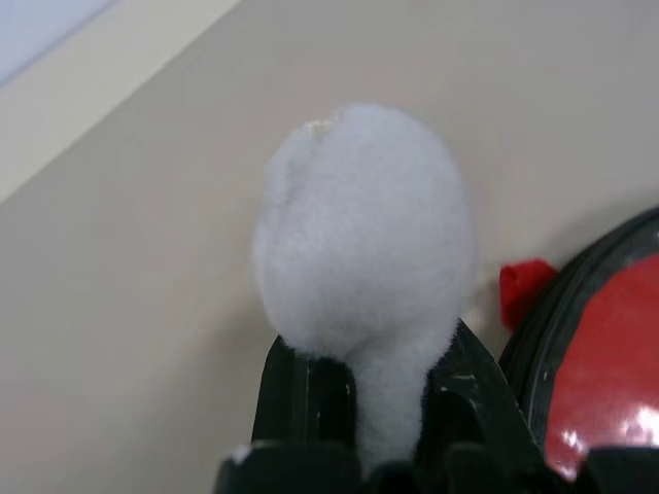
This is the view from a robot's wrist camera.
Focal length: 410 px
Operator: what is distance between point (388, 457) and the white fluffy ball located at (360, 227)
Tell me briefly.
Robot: ~38 mm
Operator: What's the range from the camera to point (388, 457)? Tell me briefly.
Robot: Around 66 mm.
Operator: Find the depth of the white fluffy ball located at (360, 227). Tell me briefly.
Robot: 59 mm.
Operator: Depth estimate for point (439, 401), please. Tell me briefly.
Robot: 62 mm, roughly.
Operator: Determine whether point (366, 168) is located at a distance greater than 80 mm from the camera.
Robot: No.
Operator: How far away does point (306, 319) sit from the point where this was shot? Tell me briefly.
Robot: It's 62 mm away.
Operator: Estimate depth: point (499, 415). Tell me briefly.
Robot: Estimated at 58 mm.
